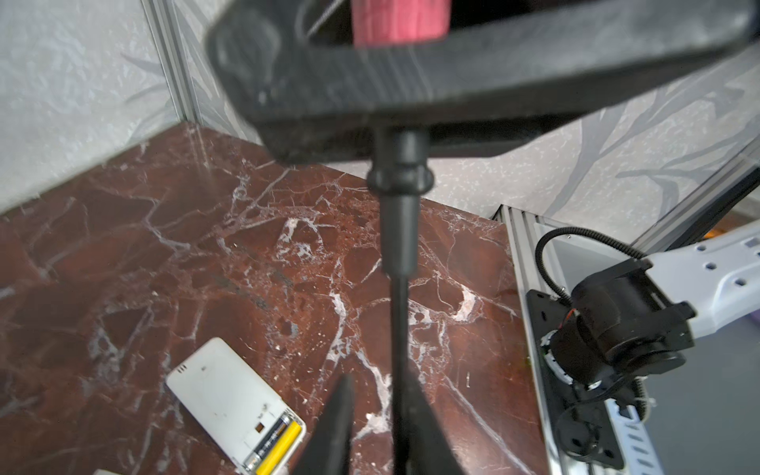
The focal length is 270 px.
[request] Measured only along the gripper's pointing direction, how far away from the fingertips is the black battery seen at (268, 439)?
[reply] About 0.074 m.
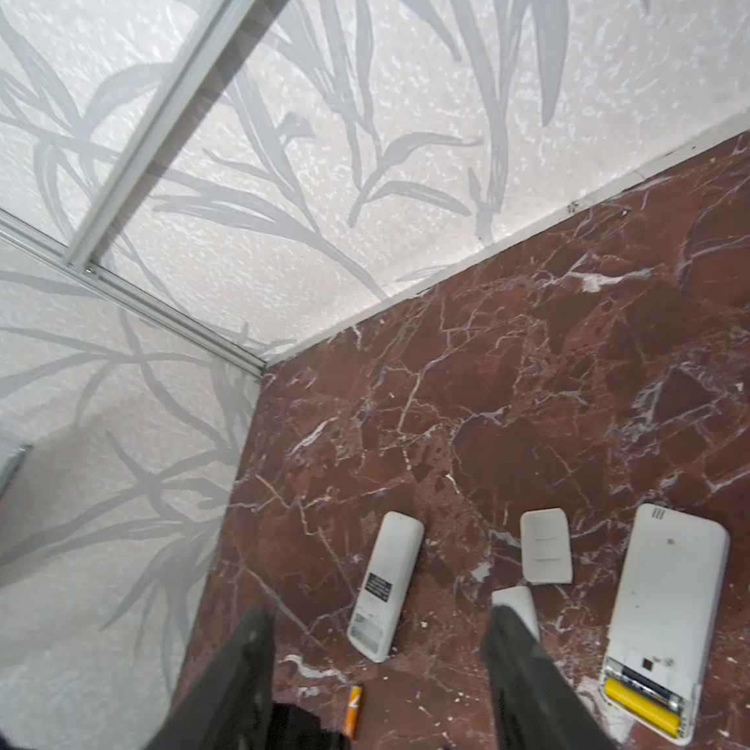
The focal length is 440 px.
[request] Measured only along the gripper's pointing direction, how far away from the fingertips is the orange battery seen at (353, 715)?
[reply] About 0.188 m.
